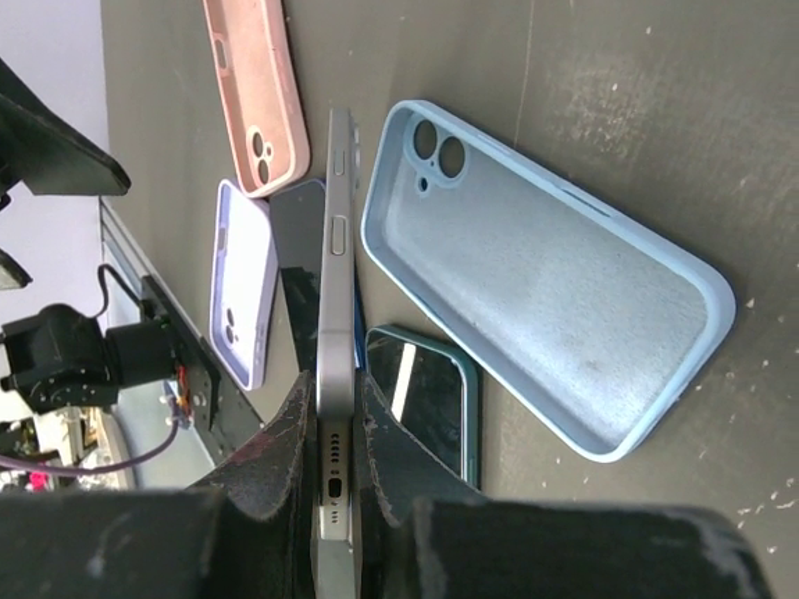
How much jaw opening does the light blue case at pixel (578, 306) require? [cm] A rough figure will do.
8
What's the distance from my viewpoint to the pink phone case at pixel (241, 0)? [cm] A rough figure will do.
33
